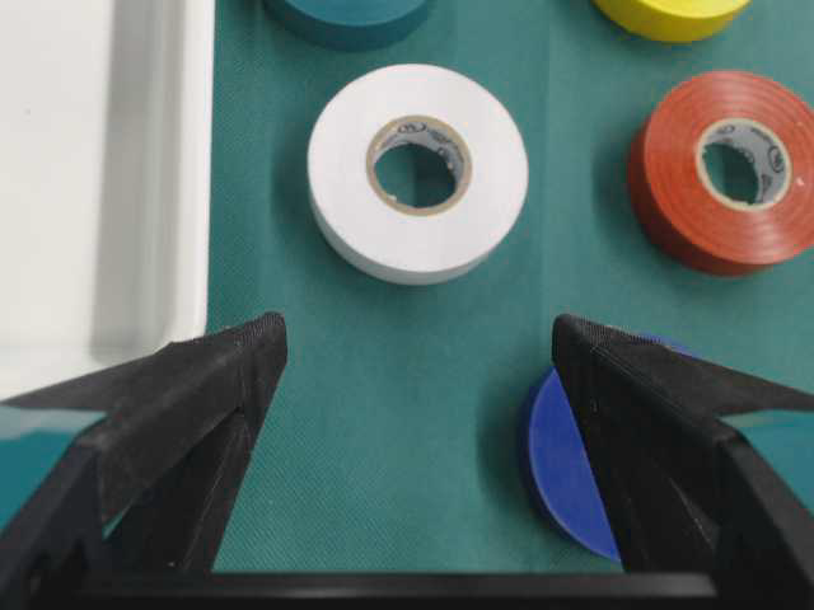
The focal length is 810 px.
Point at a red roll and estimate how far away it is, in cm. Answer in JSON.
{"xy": [721, 235], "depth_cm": 28.1}
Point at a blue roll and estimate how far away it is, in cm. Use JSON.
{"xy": [337, 24], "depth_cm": 28.6}
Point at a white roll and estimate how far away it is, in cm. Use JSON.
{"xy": [430, 107], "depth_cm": 28.1}
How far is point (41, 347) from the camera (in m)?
0.265
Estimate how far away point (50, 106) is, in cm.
28.3
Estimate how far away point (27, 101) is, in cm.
28.2
